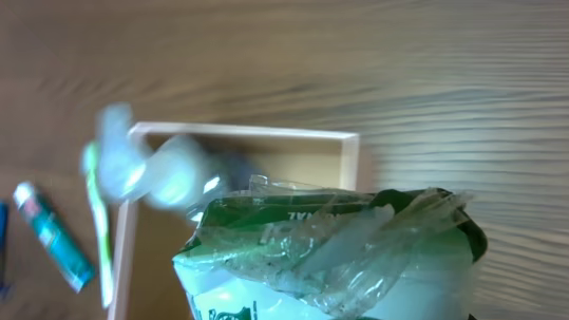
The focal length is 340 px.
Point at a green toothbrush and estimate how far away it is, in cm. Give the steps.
Position in the image: (103, 246)
Edges: (87, 144), (109, 304)
Apparent size = sqrt((109 - 87)**2 + (304 - 144)**2) = 162 px
True size ~ 18.7 cm
Distance = focal length * true size / apparent size = 340 * 18.7 / 162 = 39.2 cm
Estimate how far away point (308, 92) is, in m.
0.353
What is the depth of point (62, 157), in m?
0.426
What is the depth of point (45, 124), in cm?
43.6
